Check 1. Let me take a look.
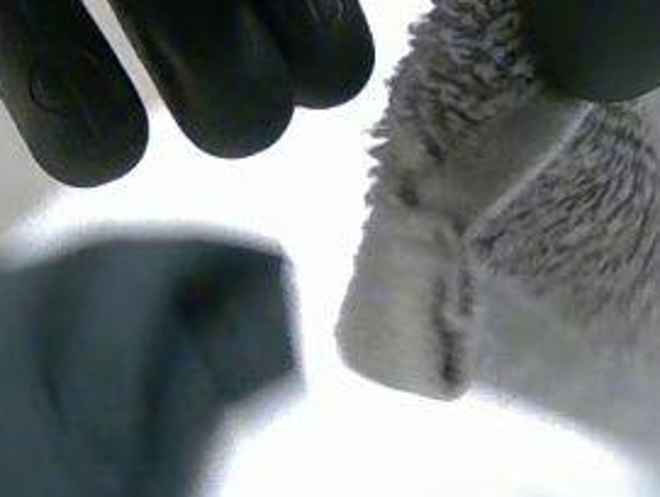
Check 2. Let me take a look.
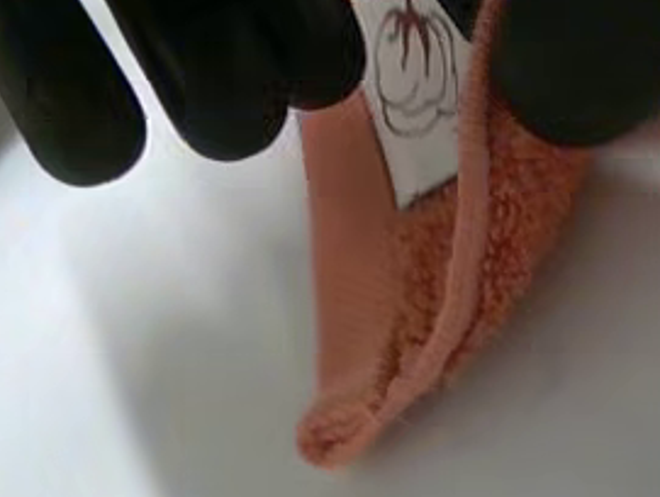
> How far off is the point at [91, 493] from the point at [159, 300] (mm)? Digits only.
42
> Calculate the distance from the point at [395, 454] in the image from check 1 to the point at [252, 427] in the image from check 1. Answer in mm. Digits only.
74
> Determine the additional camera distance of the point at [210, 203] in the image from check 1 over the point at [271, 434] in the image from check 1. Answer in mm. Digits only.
178
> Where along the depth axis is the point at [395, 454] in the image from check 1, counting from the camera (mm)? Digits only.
351
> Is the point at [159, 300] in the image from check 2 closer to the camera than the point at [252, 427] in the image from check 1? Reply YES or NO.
YES.
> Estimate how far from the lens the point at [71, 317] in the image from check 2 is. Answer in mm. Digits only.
207
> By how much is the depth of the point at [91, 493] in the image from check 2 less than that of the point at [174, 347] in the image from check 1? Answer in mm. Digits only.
211
